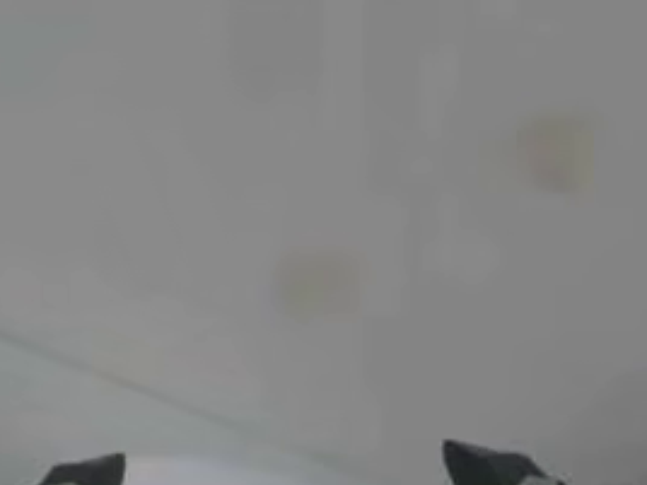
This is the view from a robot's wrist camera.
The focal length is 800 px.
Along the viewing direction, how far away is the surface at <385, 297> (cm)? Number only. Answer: 68.1
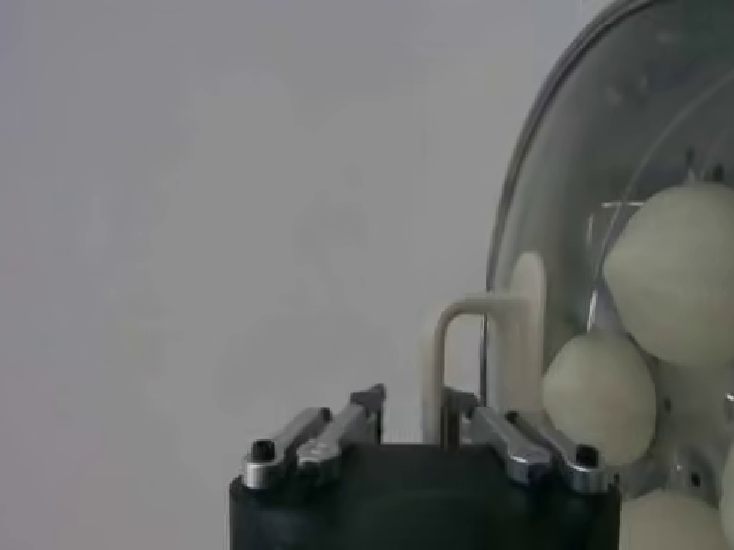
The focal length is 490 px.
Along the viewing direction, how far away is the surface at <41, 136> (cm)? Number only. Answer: 48.9
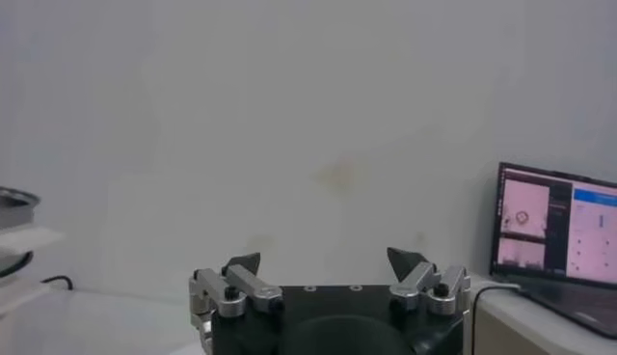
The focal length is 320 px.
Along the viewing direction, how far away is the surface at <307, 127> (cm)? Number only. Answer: 68.3
